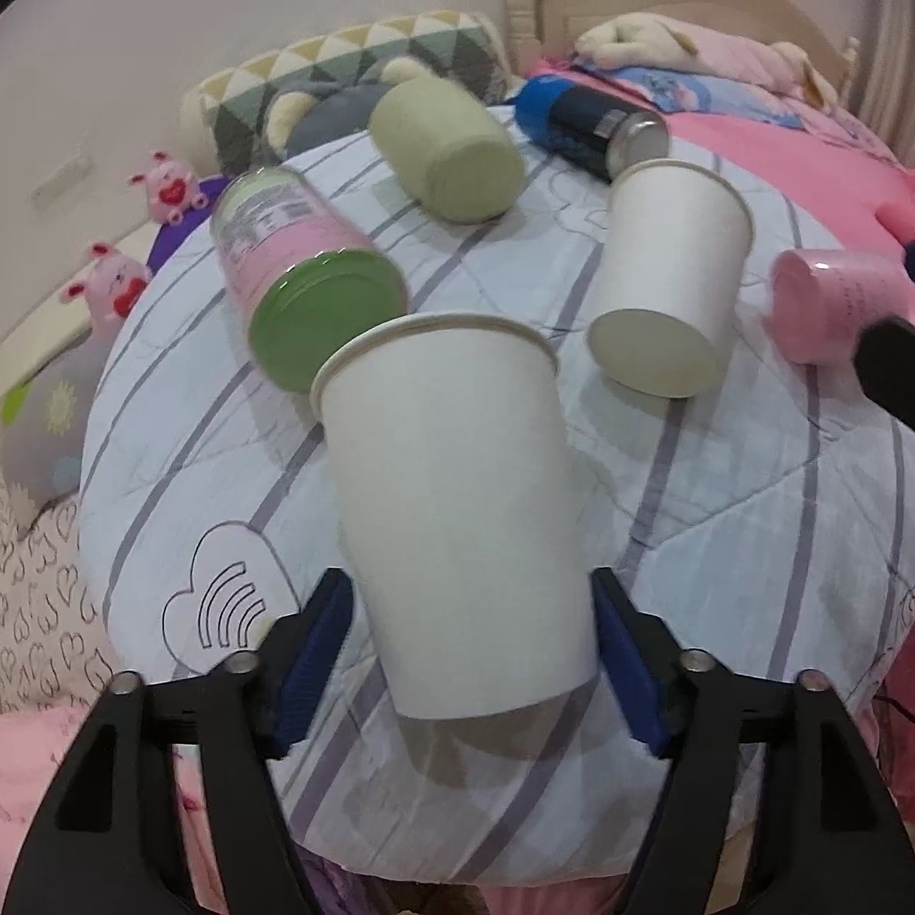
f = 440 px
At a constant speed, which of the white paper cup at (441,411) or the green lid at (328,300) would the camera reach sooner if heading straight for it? the white paper cup
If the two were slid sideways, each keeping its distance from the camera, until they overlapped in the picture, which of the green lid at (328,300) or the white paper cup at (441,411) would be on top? the white paper cup
